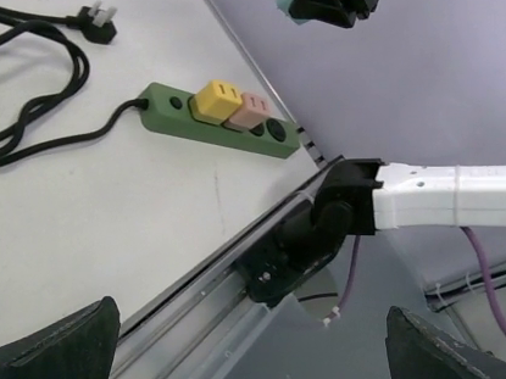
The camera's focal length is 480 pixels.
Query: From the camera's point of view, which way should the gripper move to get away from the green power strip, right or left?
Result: right
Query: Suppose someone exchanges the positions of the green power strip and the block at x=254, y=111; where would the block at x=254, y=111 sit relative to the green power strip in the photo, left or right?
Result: left
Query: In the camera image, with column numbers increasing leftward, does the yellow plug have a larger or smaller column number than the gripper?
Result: larger
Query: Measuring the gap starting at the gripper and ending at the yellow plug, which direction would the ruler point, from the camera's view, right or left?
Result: left
